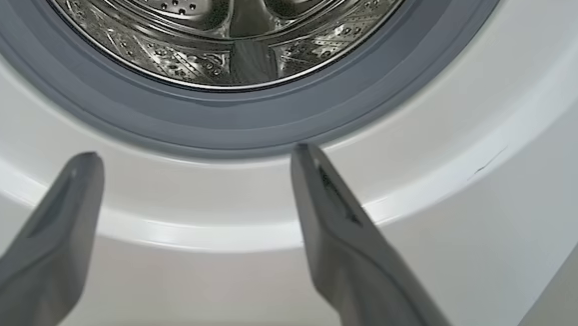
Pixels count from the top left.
In three-dimensional space, how far apart are point (459, 23) and point (445, 279)?

roughly 22 cm

What is the depth value of point (13, 136)?

roughly 29 cm

Quick check: how far is point (13, 136) from point (152, 251)?

roughly 13 cm

Which of point (499, 216) and point (444, 61) is at the greater distance from the camera?

point (499, 216)

